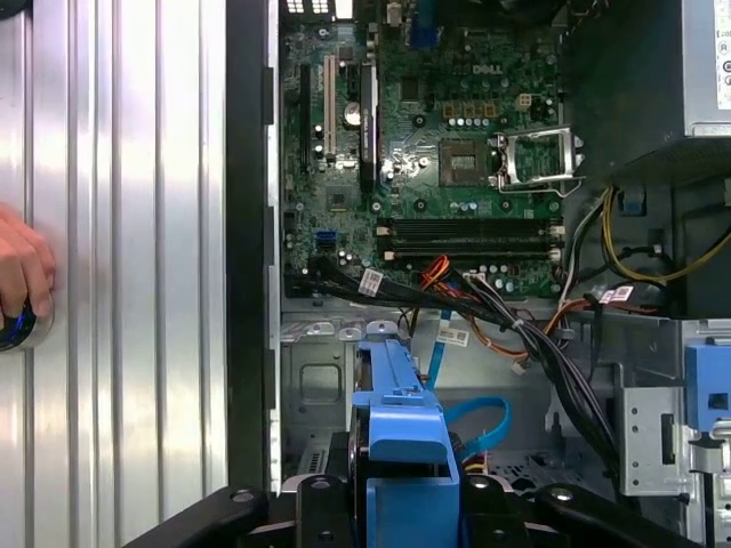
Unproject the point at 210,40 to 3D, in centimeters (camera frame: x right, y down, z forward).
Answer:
(-14.1, -22.1, 41.6)

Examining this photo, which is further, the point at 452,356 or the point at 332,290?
the point at 452,356

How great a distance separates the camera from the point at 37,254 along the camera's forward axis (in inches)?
15.26

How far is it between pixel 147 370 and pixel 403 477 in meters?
0.367

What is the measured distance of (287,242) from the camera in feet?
1.284

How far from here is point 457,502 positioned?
0.344 ft

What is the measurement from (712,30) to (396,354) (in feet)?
0.885

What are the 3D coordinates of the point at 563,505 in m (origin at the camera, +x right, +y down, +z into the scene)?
(0.047, 0.053, 0.104)

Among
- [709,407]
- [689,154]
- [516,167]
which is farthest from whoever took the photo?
[516,167]

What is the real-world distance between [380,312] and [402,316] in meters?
0.025

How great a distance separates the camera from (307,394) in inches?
15.96

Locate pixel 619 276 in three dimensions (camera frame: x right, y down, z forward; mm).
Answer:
(231, -2, 404)

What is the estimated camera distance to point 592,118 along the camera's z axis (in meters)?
0.359

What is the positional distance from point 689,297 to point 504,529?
39.0 cm

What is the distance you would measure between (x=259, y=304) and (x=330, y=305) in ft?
0.555

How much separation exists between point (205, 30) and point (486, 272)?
0.339m

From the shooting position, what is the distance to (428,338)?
0.409 meters

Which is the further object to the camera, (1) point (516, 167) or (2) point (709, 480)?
(1) point (516, 167)

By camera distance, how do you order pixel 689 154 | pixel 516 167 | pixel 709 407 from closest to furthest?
1. pixel 709 407
2. pixel 689 154
3. pixel 516 167

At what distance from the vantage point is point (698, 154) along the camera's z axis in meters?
0.297

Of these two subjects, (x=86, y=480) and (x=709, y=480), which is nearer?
(x=709, y=480)

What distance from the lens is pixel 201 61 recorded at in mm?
415

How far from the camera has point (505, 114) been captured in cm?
40.0
